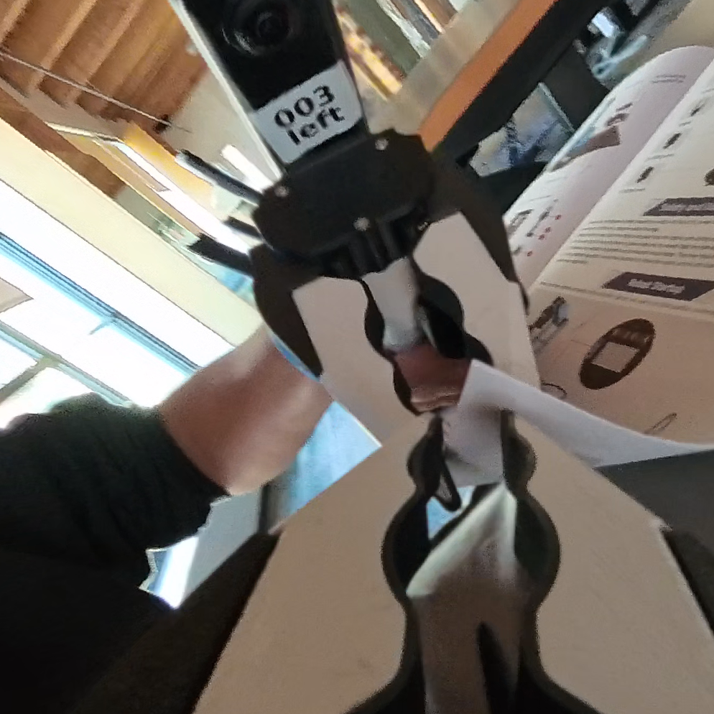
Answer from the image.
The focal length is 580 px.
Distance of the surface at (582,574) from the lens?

Depth: 76 mm.

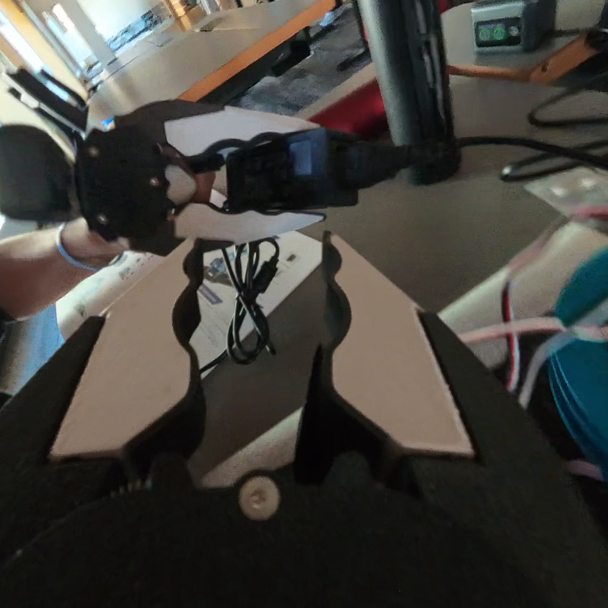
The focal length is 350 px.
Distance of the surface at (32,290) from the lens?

Depth: 358 mm.

